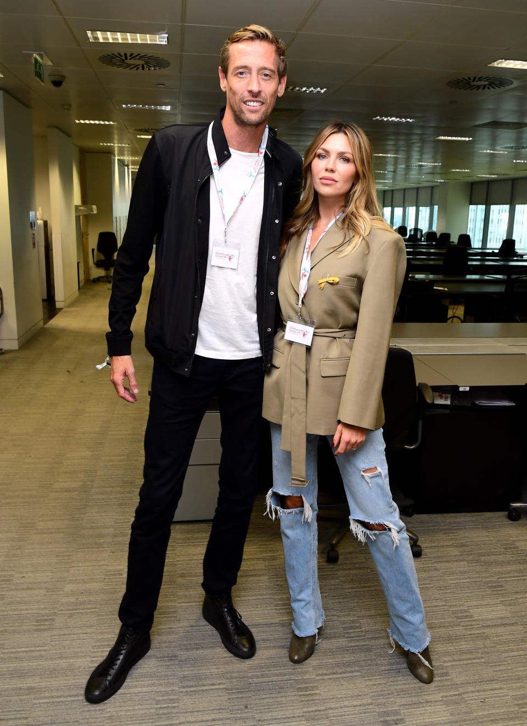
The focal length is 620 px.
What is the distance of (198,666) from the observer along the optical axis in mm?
1926

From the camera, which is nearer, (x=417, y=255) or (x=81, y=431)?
(x=81, y=431)

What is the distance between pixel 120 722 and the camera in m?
1.69

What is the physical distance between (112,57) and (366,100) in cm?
287

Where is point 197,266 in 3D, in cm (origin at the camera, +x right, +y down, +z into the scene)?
(-18, -26, 169)

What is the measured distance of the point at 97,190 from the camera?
13.3 meters

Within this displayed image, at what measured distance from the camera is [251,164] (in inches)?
68.7

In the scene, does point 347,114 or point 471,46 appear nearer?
point 471,46

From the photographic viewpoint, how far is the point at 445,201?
69.3 ft

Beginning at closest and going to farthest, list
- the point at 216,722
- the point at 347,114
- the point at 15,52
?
the point at 216,722 → the point at 15,52 → the point at 347,114

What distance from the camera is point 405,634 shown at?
6.20ft

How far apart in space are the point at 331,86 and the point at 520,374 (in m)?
4.27

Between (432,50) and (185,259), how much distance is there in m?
4.13

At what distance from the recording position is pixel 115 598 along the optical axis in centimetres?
227

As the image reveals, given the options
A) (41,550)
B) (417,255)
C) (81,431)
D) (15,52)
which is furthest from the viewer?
(417,255)

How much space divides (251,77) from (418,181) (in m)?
20.5

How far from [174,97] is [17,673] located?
21.2 ft

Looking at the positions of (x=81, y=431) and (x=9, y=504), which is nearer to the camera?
(x=9, y=504)

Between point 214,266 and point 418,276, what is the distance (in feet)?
23.5

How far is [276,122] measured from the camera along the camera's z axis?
28.2 ft

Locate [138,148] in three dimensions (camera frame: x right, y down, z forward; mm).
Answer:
(-2611, -4462, 12906)

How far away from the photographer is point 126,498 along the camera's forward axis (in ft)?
10.3

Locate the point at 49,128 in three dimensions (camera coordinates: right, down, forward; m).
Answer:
(-3.22, -3.54, 9.33)
